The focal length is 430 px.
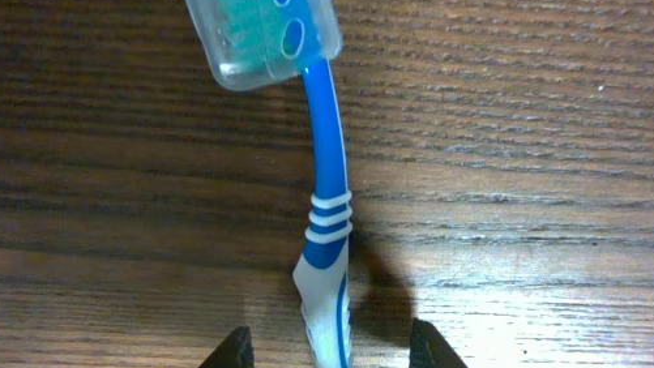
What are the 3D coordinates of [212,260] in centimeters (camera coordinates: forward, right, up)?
(9.6, -2.6, -1.8)

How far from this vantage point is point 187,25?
0.086 metres

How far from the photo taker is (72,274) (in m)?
0.097

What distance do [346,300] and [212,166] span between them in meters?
0.043

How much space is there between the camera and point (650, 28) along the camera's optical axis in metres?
0.088

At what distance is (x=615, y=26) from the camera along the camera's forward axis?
0.088 metres

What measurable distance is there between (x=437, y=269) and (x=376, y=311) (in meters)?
0.017

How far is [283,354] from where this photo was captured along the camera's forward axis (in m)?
0.102

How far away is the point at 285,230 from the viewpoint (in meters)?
0.095

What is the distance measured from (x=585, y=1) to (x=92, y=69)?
0.334 ft

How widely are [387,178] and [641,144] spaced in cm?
5.5

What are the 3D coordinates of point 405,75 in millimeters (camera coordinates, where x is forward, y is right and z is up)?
(89, 16, 23)

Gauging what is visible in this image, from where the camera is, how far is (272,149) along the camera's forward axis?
0.301 ft

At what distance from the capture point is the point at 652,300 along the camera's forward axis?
10.1 cm

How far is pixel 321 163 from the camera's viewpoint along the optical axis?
90mm

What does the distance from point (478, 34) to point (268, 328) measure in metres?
0.080

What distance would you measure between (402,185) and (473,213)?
1.7 cm

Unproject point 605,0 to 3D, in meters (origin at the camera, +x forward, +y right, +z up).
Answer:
(0.087, 0.056, 0.037)
